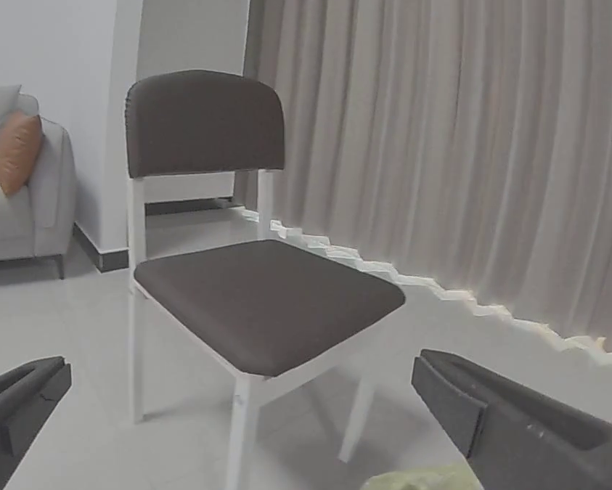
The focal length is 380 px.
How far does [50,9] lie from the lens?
4.547ft

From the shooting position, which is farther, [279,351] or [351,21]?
[351,21]

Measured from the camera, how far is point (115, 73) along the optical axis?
124.3cm

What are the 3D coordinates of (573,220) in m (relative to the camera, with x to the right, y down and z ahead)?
(1.066, -0.059, 1.375)

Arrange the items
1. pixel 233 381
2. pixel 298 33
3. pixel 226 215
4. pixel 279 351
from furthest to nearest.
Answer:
1. pixel 226 215
2. pixel 298 33
3. pixel 233 381
4. pixel 279 351

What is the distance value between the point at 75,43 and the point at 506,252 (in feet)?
7.071

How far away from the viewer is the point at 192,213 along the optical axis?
254.3cm

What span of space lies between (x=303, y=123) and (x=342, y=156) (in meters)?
0.361

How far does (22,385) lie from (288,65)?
7.966 feet

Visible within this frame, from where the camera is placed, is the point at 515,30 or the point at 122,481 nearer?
the point at 122,481

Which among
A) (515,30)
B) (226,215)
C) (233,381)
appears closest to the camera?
(233,381)

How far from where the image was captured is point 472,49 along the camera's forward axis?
1.499 m

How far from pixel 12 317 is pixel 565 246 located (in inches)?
80.60

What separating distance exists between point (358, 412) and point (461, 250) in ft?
3.759

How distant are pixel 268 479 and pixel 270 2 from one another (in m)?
2.584

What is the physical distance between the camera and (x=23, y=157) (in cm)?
103.4

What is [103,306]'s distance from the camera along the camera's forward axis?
1.240 m

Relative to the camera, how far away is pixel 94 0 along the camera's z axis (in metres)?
1.231

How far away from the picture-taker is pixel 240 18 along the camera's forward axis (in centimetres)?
230.7

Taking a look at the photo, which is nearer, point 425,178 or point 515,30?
point 515,30

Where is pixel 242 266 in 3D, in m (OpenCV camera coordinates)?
(-0.116, 0.042, 0.702)

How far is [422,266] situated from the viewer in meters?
1.897

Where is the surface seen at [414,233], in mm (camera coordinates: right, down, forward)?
(528, -48, 1853)
